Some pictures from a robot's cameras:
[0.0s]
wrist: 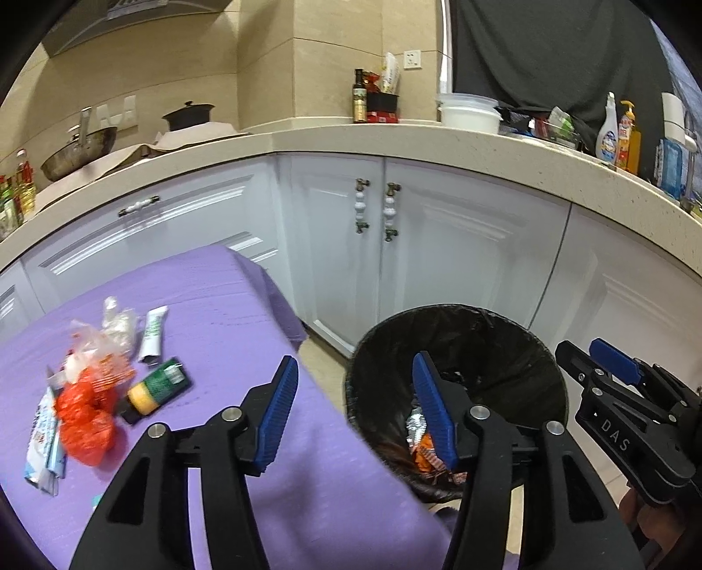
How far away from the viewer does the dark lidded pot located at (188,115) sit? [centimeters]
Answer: 60.7 centimetres
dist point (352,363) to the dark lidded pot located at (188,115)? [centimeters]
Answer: 91.6 centimetres
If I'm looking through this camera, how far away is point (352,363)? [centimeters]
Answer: 29.5 centimetres
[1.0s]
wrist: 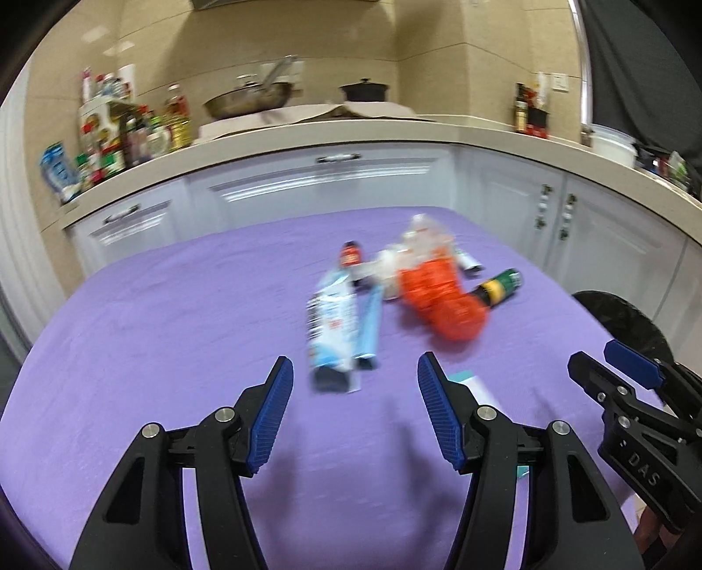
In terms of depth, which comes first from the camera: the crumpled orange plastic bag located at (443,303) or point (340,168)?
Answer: the crumpled orange plastic bag located at (443,303)
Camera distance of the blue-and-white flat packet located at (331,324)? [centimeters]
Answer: 19.8 centimetres
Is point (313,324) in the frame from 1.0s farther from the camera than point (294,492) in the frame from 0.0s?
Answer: yep
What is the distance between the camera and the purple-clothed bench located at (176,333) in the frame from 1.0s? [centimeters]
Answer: 21.7 centimetres
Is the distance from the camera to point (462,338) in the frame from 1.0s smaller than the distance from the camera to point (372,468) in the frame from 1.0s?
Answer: nope
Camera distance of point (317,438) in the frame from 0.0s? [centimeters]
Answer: 14.8 centimetres
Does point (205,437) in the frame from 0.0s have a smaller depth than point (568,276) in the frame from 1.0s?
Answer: yep
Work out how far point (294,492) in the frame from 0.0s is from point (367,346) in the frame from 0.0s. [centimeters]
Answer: 21.9 centimetres
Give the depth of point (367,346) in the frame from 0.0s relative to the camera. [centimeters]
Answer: 32.5 centimetres
